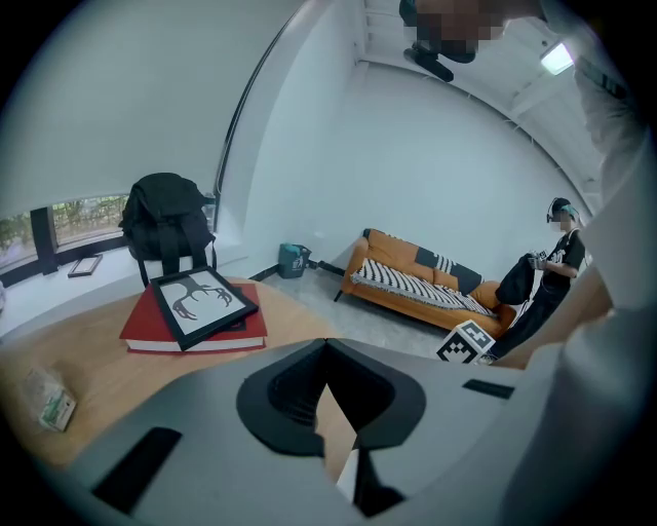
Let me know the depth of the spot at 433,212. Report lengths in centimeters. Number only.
136.4

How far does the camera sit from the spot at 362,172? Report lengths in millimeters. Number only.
1446

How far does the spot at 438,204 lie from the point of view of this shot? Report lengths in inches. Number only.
52.3

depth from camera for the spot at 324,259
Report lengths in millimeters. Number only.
1827

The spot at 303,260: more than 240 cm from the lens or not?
no

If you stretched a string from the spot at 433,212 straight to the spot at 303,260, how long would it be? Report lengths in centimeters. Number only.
142.6

